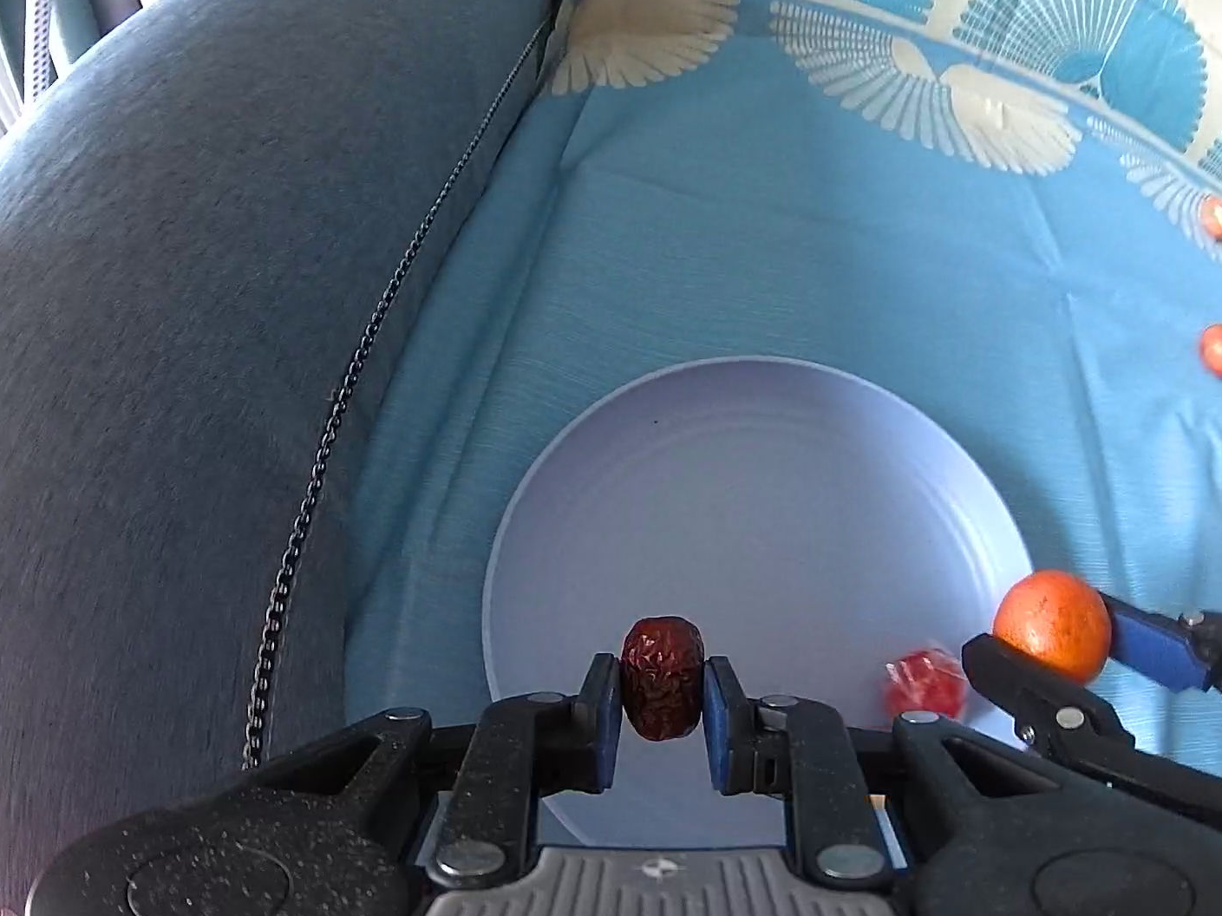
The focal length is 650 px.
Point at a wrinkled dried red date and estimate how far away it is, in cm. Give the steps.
Pixel: (662, 653)
Opposite edges: (663, 617), (663, 740)
Span in pixels = 740 - 617 = 123 px
Real span ≈ 2.8 cm
Distance = focal length * real span / span in pixels = 650 * 2.8 / 123 = 14.8 cm
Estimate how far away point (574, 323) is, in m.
0.262
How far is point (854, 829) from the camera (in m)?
0.065
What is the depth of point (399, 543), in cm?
21.5
